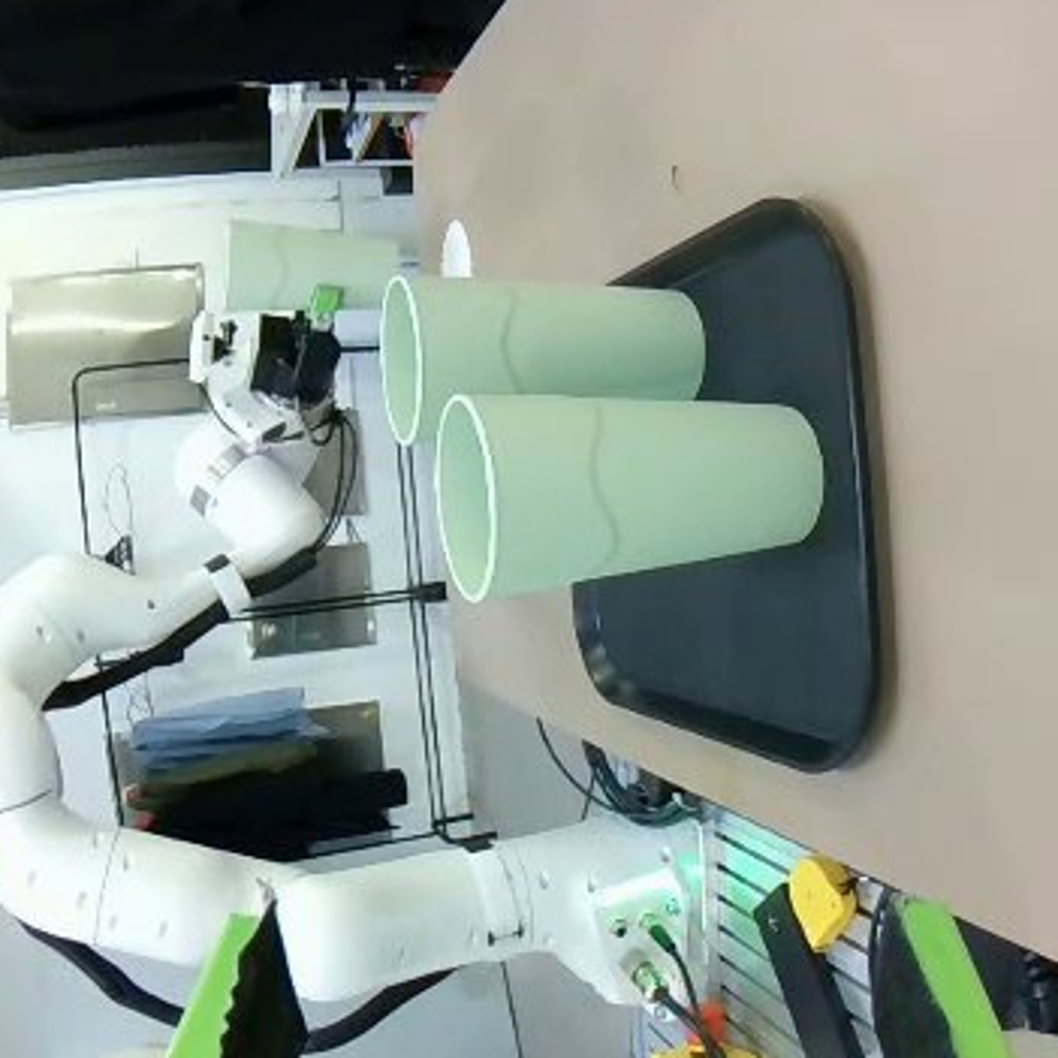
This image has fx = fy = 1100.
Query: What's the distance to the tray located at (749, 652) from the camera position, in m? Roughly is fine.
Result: It's about 0.56m away.
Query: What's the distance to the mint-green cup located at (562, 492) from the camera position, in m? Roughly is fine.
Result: It's about 0.43m away.
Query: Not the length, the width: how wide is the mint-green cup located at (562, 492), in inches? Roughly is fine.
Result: 3in, roughly.
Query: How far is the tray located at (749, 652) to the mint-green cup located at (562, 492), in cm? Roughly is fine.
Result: That's roughly 18cm.
